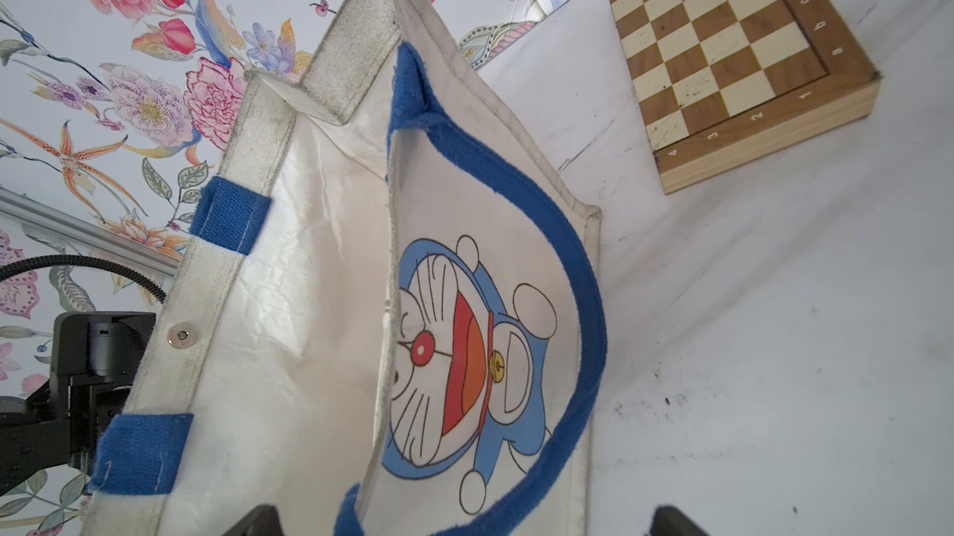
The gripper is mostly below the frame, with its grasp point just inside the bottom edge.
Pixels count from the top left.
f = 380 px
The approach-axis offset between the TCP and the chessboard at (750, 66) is 10.0 inches.
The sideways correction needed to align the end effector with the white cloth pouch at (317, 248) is 4.2 inches left.
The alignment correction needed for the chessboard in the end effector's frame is 7.9 inches right and 4.5 inches up.
